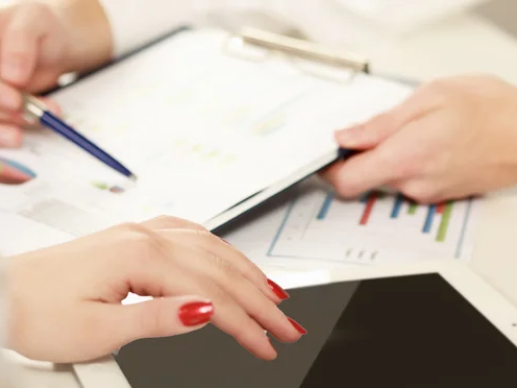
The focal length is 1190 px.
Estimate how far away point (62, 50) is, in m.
0.792
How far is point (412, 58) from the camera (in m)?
0.858
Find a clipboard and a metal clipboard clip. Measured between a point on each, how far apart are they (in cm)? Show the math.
Clipboard: pixel (265, 51), depth: about 79.6 cm
Metal clipboard clip: pixel (297, 54), depth: about 78.4 cm
Difference in the image plane: about 2.1 cm
Depth difference = 79.6 - 78.4 = 1.2 cm
Straight-line distance = sqrt(difference in the image plane^2 + depth difference^2) = sqrt(2.1^2 + 1.2^2) = 2.4 cm
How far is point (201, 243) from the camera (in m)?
0.585
